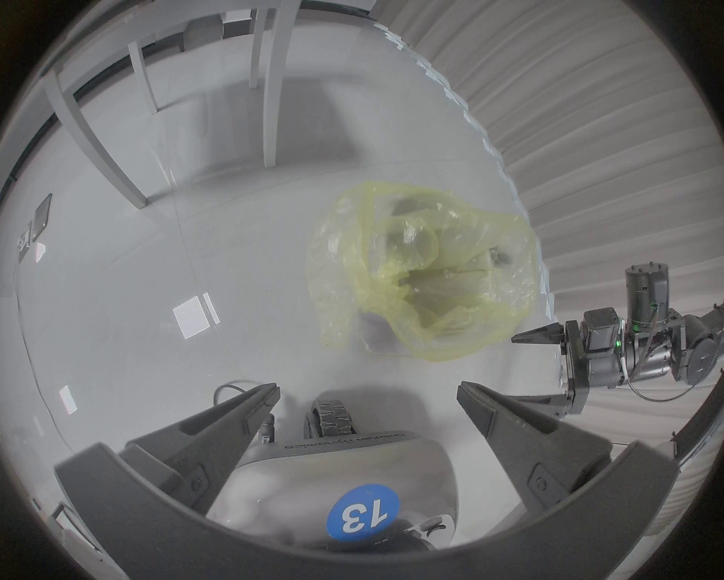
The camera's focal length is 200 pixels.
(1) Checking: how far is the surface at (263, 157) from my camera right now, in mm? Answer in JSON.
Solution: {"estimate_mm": 398}
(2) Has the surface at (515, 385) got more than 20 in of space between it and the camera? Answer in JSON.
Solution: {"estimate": true}
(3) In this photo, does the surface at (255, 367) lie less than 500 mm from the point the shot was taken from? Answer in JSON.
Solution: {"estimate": true}
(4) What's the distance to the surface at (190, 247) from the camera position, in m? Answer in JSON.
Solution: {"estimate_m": 0.323}
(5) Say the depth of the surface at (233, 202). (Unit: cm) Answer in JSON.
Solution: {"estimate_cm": 36.6}
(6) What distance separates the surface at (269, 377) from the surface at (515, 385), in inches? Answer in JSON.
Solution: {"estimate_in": 40.2}
